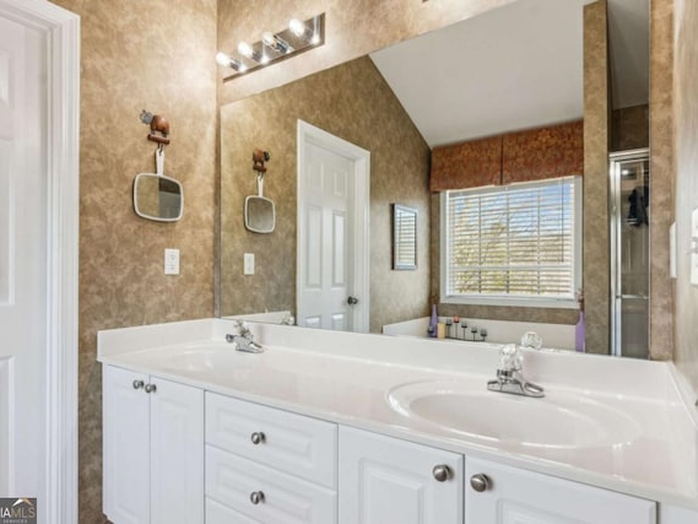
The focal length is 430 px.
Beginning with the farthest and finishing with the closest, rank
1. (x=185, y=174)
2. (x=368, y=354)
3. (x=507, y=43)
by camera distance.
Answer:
(x=185, y=174), (x=368, y=354), (x=507, y=43)

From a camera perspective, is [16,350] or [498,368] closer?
[498,368]

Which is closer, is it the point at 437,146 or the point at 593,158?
the point at 593,158

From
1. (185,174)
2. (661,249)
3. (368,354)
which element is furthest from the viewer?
(185,174)

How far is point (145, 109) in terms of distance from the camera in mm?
1789

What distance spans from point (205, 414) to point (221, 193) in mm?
1090

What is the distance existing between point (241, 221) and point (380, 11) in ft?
3.44

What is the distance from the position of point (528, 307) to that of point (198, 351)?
1.31 m

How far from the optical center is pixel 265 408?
1156mm

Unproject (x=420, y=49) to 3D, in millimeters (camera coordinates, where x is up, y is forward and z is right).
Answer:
(736, 1499, 247)

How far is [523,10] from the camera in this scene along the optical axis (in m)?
1.29

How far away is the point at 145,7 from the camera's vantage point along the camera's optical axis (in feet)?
5.88

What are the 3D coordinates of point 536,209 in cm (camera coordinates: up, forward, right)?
(16, 129, 56)

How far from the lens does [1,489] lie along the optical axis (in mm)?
1489

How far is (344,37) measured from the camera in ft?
5.46

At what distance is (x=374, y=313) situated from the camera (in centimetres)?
159

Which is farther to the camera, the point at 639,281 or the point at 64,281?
the point at 64,281

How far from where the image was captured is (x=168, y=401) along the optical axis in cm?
140

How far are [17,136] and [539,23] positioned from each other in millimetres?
1745

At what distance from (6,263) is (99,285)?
0.95 ft

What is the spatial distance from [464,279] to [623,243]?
450 millimetres

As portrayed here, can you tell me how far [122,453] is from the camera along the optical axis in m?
1.58

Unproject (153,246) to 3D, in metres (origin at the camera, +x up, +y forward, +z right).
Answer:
(0.07, 1.82, -0.82)
